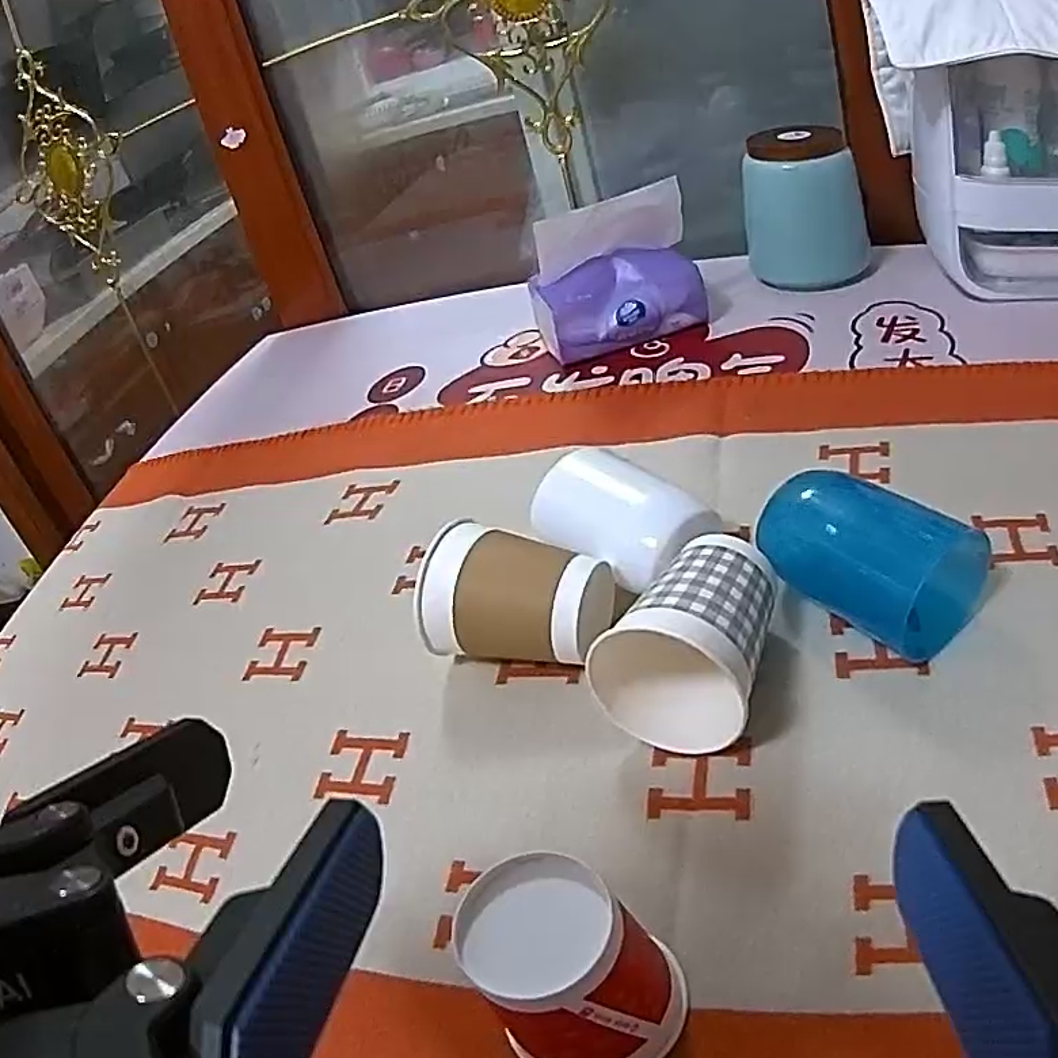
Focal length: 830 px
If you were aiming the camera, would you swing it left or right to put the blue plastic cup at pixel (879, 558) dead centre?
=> Right
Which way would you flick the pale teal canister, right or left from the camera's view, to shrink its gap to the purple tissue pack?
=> Left
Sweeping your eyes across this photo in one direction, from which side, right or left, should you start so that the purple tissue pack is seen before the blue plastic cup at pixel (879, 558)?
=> Left
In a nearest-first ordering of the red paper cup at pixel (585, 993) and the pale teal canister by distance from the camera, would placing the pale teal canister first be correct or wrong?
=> Wrong
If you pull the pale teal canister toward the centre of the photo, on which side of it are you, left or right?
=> Left
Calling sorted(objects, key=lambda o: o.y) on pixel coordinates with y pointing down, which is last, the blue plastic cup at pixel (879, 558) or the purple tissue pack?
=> The blue plastic cup
